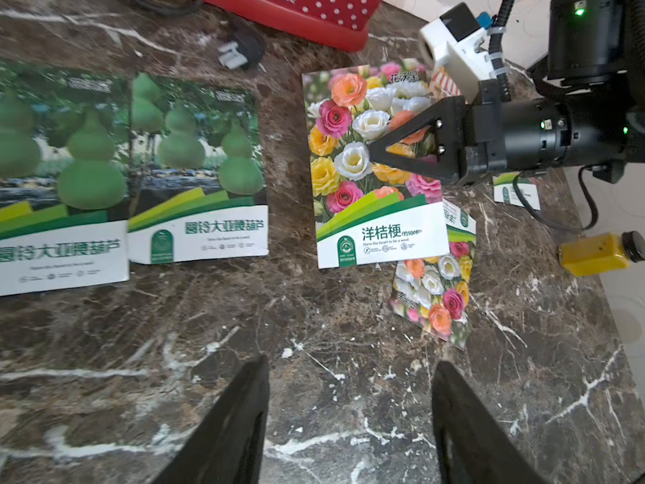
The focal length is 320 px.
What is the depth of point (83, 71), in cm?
27.7
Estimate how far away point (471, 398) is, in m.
0.077
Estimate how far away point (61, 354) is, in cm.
21.5
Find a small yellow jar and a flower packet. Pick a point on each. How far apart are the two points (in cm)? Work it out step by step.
Small yellow jar: at (601, 253), depth ≈ 48.7 cm
Flower packet: at (379, 217), depth ≈ 28.6 cm
Offset in the image plane ≈ 36.6 cm
Depth offset = 48.7 - 28.6 = 20.1 cm
Straight-line distance = √(offset in the image plane² + depth offset²) = √(36.6² + 20.1²) = 41.8 cm
